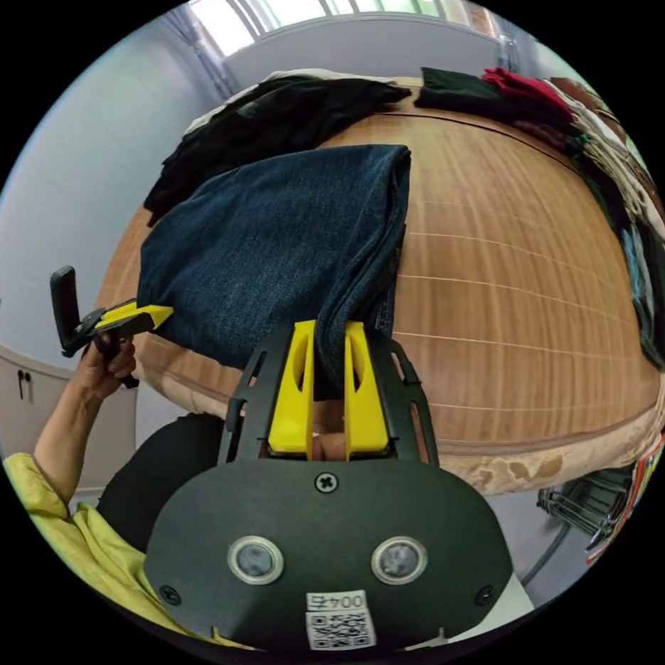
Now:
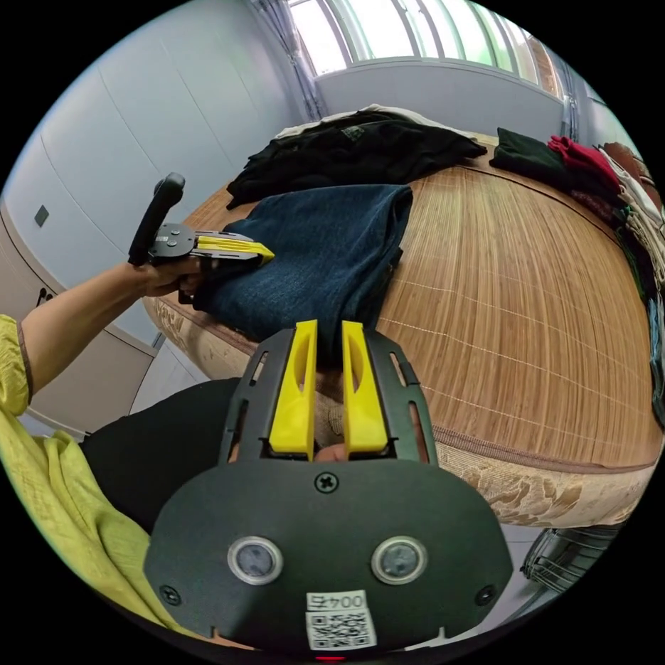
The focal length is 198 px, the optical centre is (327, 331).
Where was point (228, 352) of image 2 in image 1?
[173, 386]
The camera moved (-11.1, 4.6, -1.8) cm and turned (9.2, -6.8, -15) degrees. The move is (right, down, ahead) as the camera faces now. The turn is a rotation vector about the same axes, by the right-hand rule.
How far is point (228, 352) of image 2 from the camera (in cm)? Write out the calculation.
Same point in image 1: (173, 386)
Lens distortion: too large to triangulate
Estimated depth ~ 37.9 cm
